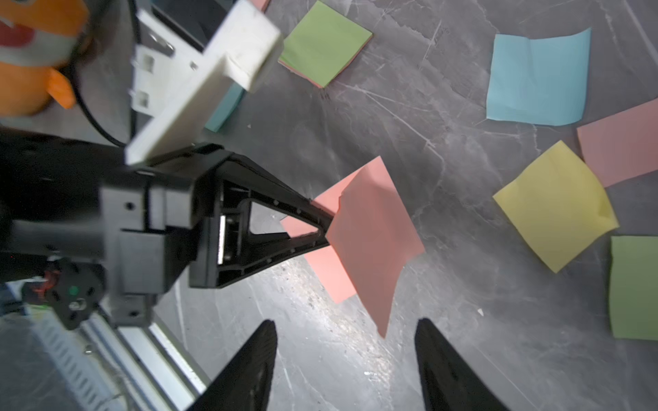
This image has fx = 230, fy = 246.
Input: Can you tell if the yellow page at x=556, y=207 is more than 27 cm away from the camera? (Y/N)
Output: N
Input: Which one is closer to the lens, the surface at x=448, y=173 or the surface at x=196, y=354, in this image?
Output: The surface at x=448, y=173
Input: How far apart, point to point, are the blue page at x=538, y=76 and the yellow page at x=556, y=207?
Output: 10.9 cm
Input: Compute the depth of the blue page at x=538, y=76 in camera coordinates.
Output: 19.6 cm
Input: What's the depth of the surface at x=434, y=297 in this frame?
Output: 20.8 cm
